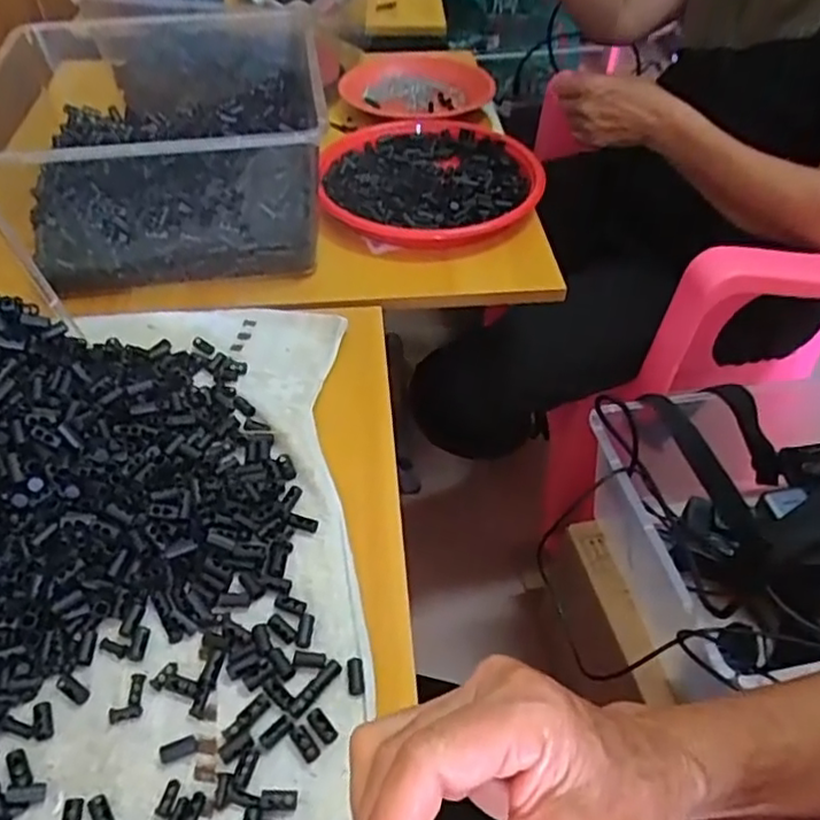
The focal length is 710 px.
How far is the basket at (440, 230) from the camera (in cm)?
77.4
